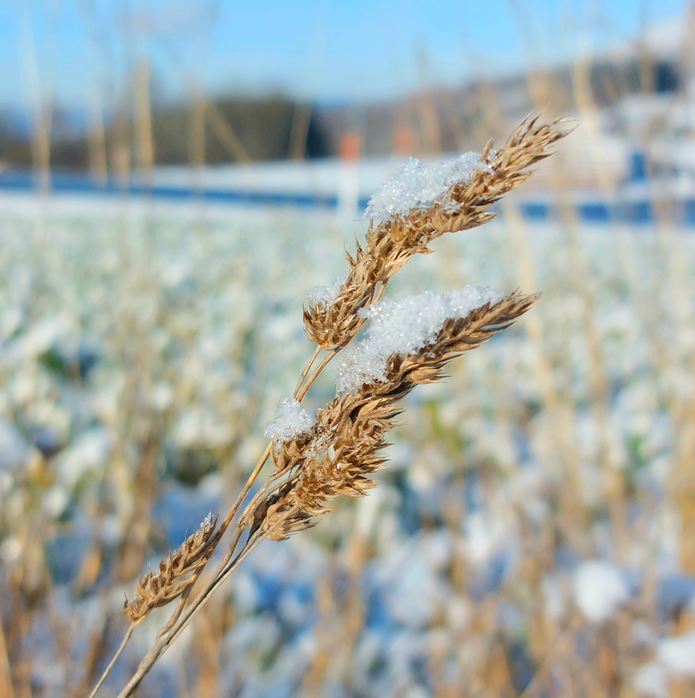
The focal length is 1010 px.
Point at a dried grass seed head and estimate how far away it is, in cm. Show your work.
Position in the image: (427, 228)
Edge pixels: (306, 333), (566, 119)
Size in the image = √((566 − 306)² + (333 − 119)²) = 337 px
Real size ≈ 4.0 cm
Distance = focal length × real size ÷ size in the image = 1010 × 4.0 ÷ 337 = 12.0 cm
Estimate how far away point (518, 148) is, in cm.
11.6
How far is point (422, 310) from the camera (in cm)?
12.3
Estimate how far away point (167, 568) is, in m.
0.13
